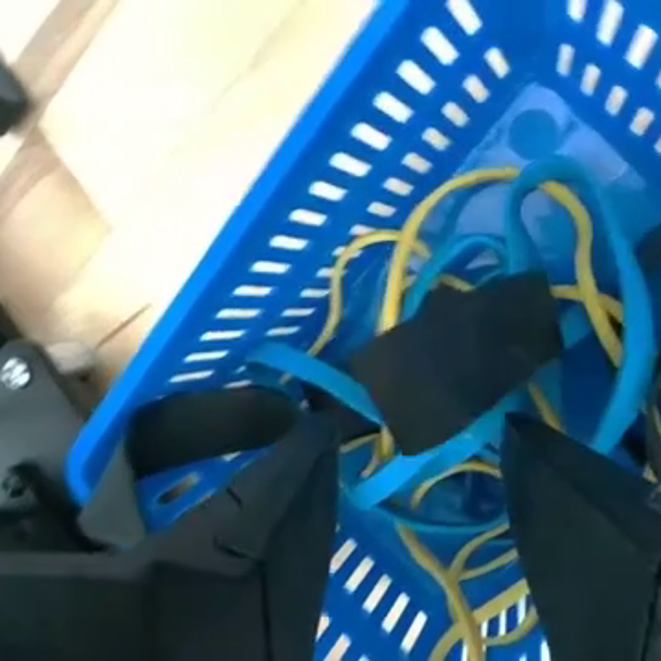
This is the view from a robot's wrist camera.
(1) Does the hand have to go higher or lower in its camera image to point at the blue basket at <377, 149>? Reply in plain English.
Solution: Seen from the hand camera, aiming at the blue basket at <377, 149> calls for a shift up.
(2) Give the horizontal offset in the image from the fingertips to the blue basket at <377, 149>. Reply in plain English.
Solution: The off-center distance of the blue basket at <377, 149> from the gripper centerline is 0.007 metres left.
(3) What forward advance puts the fingertips level with the blue basket at <377, 149>? Reply in plain English.
Solution: Along the gripper's pointing direction, the blue basket at <377, 149> lies ahead of the fingertips by 0.033 metres.
